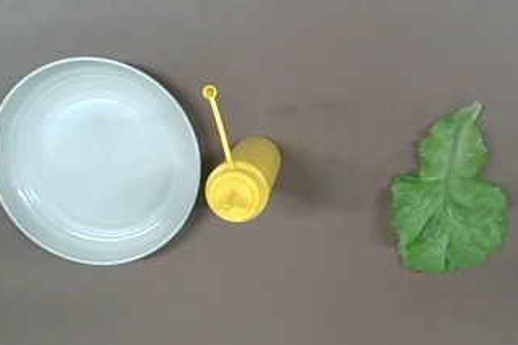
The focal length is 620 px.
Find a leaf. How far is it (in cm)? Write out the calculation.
Location: (448, 213)
Opposite edges: (428, 137), (464, 267)
Size in the image = √((464 - 428)² + (267 - 137)²) = 135 px
Physical size ≈ 13.5 cm
Depth = focal length · physical size / size in the image = 620 · 13.5 / 135 = 62.0 cm
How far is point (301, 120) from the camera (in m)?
0.595
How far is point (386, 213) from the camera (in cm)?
61.5
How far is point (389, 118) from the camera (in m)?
0.596
